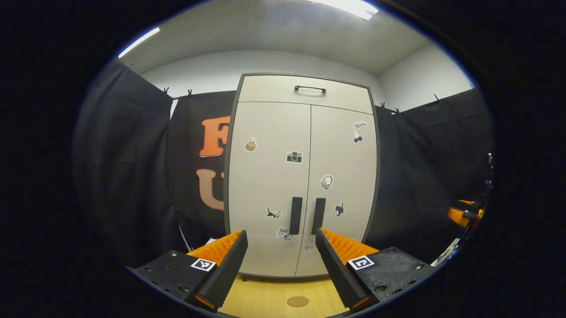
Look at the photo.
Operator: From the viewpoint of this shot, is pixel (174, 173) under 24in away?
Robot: no
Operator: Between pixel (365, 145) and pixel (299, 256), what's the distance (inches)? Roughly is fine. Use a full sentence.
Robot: Measured point to point, pixel (365, 145) and pixel (299, 256) are 20in apart.
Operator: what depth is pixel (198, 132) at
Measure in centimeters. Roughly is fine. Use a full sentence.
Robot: The range from the camera to pixel (198, 132) is 87cm.
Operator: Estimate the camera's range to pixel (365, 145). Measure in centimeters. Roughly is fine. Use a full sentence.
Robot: Pixel (365, 145) lies at roughly 43cm from the camera.
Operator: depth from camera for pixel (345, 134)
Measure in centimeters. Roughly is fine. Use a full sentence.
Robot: The estimated depth of pixel (345, 134) from the camera is 43cm.
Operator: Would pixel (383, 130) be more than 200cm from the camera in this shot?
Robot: no
